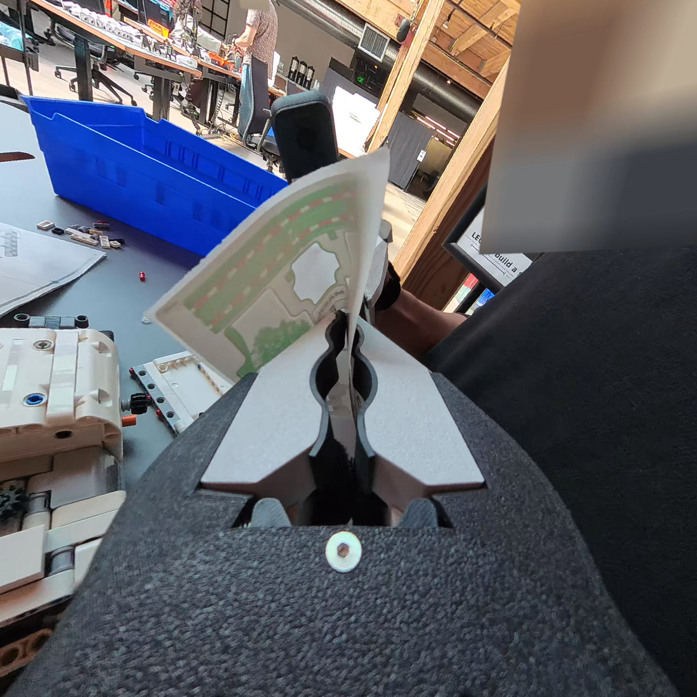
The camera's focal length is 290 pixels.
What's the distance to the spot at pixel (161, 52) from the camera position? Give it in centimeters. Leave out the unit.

260.8

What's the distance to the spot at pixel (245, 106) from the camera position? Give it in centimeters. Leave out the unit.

276.6

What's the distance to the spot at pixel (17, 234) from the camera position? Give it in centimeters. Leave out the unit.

30.6

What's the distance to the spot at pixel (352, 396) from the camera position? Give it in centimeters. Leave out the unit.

13.6

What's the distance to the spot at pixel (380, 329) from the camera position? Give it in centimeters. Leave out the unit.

34.7

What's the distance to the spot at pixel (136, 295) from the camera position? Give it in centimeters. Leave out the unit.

31.7

